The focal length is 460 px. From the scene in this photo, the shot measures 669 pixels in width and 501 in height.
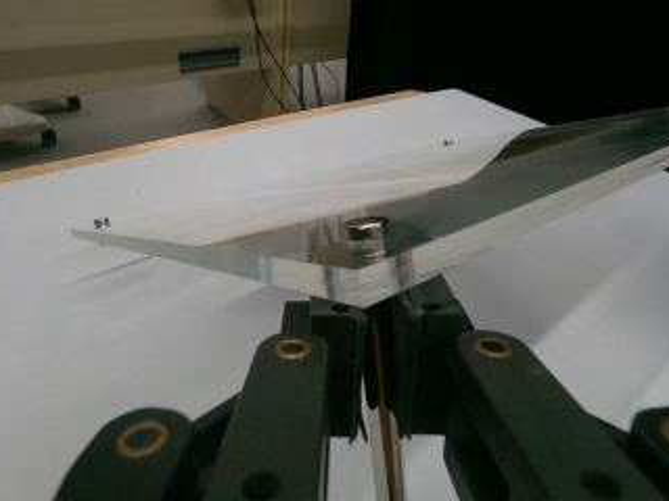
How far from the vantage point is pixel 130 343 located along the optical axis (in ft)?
0.75

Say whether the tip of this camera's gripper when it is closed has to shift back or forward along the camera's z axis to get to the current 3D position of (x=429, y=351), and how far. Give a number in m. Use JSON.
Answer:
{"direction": "back", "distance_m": 0.035}

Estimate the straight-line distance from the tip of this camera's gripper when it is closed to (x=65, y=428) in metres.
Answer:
0.16

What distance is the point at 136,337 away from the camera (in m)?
0.23

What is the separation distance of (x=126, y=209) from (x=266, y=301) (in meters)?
0.14

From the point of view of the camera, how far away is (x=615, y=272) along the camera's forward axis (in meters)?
0.32

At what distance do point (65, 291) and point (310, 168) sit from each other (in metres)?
0.22

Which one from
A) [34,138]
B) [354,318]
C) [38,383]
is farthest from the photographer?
[34,138]

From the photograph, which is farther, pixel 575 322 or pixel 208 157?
pixel 208 157

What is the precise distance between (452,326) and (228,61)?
1541 mm

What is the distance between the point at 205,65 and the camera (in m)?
1.40

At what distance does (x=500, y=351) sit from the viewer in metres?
0.07

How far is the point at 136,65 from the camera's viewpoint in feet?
4.18

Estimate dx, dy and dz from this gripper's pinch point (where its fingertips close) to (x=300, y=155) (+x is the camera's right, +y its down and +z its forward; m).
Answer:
(-0.038, -0.096, 0.306)

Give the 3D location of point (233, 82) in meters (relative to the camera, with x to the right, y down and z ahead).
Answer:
(-0.402, -0.667, 1.781)

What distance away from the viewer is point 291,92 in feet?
5.55

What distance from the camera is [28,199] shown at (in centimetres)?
32.1

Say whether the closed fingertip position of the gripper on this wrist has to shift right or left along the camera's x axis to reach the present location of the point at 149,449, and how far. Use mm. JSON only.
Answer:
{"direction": "left", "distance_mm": 28}

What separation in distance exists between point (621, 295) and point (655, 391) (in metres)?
0.08

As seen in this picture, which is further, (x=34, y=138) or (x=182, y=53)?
(x=34, y=138)

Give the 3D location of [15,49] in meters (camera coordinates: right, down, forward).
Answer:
(-0.780, -0.494, 1.076)

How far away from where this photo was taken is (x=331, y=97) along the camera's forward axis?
6.353 feet

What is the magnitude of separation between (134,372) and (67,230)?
0.14 meters

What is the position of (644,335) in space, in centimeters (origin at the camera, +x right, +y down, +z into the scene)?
(18.4, 5.0, 27.4)

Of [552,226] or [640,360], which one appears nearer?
[640,360]

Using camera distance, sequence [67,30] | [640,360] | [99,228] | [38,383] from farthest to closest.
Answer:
[67,30], [99,228], [640,360], [38,383]
